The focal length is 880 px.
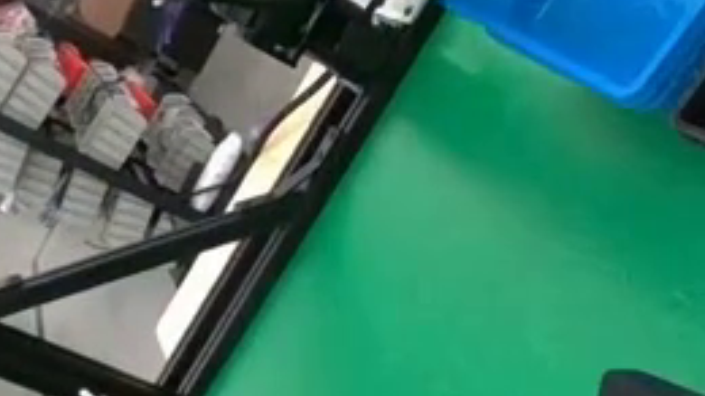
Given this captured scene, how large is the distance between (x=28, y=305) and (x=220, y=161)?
2294 millimetres

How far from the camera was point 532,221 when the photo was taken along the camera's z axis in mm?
536

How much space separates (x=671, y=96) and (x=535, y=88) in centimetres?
17.2

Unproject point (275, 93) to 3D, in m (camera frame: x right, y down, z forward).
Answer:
(-0.275, -0.357, 3.059)

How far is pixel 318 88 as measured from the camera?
0.826 m

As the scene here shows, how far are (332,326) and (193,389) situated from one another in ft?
0.602

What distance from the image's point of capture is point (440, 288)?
573 mm

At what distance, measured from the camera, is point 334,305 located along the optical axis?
0.665 m

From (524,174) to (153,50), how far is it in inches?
126.78

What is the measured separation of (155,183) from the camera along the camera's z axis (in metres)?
2.897

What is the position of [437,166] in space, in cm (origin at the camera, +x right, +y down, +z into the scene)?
(5.7, -2.1, 63.8)

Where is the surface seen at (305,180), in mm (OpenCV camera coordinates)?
(-42, -14, 741)

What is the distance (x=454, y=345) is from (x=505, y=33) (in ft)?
0.599

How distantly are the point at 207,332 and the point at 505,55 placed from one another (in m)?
0.362

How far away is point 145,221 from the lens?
286.6 cm

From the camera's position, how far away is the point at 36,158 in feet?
8.559

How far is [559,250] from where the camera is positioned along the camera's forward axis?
0.508 m

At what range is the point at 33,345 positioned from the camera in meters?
0.705
